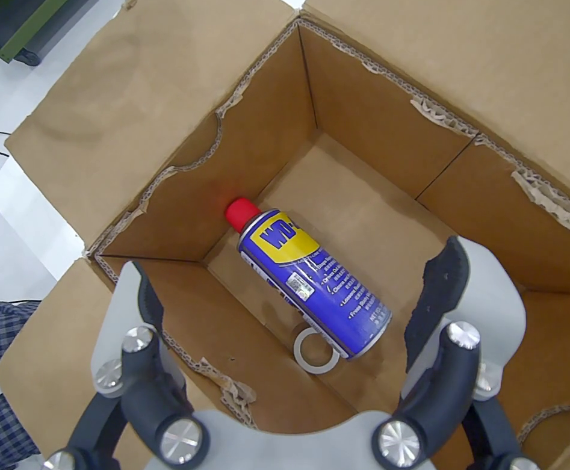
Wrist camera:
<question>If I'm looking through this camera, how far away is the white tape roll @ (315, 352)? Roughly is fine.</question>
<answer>31 cm</answer>
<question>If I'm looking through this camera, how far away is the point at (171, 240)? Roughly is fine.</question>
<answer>28 cm</answer>
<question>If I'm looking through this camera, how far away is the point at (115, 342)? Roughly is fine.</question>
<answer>9 cm</answer>
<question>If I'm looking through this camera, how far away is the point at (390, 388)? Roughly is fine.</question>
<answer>29 cm</answer>
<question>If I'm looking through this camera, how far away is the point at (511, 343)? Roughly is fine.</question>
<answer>7 cm</answer>
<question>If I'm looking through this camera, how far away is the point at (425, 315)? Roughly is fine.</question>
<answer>9 cm</answer>
